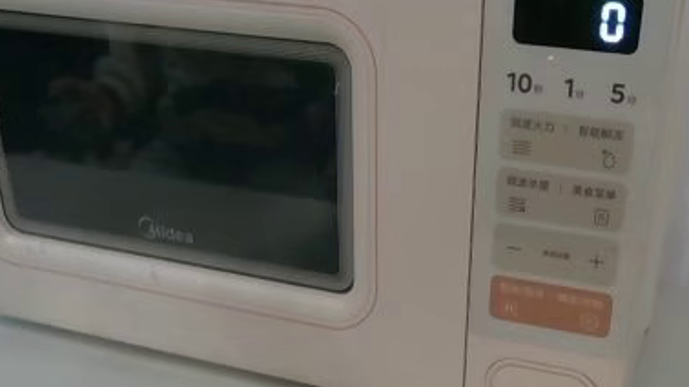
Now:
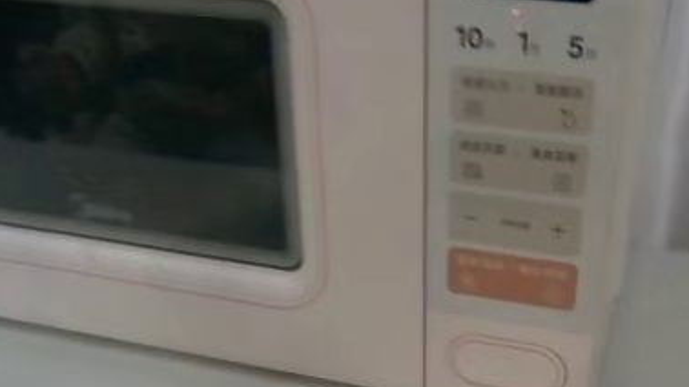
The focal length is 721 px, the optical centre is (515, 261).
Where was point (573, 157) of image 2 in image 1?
[612, 194]
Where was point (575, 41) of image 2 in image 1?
[617, 88]
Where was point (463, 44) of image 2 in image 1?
[514, 89]
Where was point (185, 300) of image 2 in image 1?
[240, 318]
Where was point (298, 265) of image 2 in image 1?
[348, 288]
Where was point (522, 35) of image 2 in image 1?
[568, 82]
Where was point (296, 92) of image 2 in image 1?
[357, 128]
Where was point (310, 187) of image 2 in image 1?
[365, 215]
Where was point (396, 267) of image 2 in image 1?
[441, 292]
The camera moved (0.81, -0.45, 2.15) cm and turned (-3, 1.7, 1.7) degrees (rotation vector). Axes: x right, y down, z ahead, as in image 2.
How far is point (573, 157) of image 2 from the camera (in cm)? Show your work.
Same point in image 1: (612, 194)
Lens distortion: small
With the camera's turn undone = (612, 194) rotated by (3, -1.7, -1.7) degrees = (588, 153)
Shift in x = 588 - 573 = 15 px
Pixels from centre = 588 - 515 = 73 px
Depth = (focal length · move right - pixels from centre · move ahead) / shift = (721 · 0.81 - 73 · 2.15) / 15 = (584.01 - 156.95) / 15 = 427.06 / 15 = 28.5 cm
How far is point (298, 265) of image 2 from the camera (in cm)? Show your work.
Same point in image 1: (348, 288)
Lens distortion: small
With the camera's turn undone = (348, 288) rotated by (3, -1.7, -1.7) degrees = (326, 256)
Shift in x = 326 - 298 = 28 px
Pixels from centre = 326 - 515 = -189 px
Depth = (focal length · move right - pixels from centre · move ahead) / shift = (721 · 0.81 - (-189) · 2.15) / 28 = (584.01 - (-406.35)) / 28 = 990.36 / 28 = 35.4 cm
